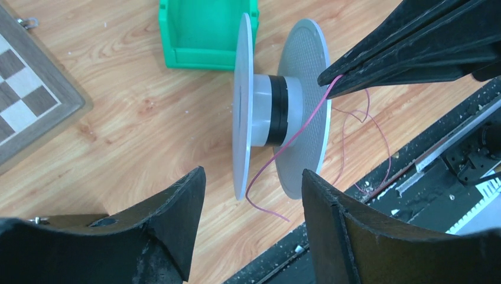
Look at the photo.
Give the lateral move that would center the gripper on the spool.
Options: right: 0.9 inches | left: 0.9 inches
right: 0.9 inches
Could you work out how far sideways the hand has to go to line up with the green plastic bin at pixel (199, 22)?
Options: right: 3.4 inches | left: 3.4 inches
left: 3.4 inches
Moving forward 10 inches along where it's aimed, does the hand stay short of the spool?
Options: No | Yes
No
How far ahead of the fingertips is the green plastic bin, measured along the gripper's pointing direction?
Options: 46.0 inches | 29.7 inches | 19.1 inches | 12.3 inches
12.3 inches
